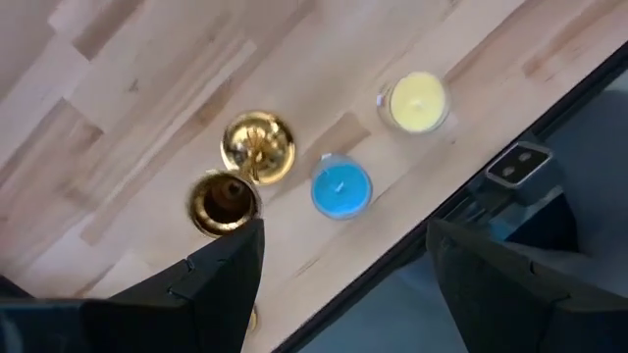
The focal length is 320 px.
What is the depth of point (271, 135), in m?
0.287
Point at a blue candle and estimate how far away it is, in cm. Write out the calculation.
Position in the image: (340, 181)
Edges: (312, 187), (371, 187)
Apparent size = 371 - 312 = 59 px
Actual size: about 5.0 cm
Depth = focal length * actual size / apparent size = 320 * 5.0 / 59 = 27.1 cm
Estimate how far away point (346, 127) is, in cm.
29.6
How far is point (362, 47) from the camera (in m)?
0.279
